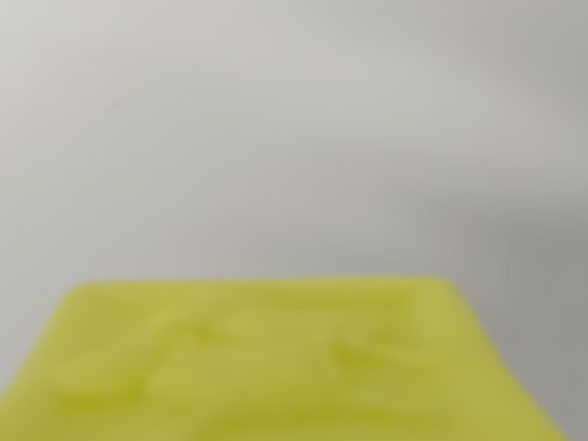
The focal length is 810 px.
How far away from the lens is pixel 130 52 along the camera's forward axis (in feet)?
0.713

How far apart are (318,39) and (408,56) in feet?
0.079

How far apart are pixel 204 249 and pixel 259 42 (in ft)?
0.191

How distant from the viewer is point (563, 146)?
225mm

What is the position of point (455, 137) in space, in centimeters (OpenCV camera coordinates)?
(4.3, -2.2, 22.4)

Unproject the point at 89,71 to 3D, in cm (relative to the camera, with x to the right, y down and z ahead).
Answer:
(-5.4, -4.0, 21.8)

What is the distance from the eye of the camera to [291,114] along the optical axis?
22.1 cm

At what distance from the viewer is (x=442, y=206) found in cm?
22.8

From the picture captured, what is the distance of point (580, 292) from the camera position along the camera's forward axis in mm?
234

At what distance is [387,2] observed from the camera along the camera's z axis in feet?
0.708

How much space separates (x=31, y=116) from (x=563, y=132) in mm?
143

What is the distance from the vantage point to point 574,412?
24.1 centimetres

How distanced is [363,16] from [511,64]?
0.041 meters

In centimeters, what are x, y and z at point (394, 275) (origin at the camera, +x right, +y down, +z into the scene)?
(2.8, 1.6, 23.1)

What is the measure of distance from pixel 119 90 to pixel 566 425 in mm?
161

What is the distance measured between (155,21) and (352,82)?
0.178 ft

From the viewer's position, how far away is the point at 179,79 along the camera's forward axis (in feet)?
0.718

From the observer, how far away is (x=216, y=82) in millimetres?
219
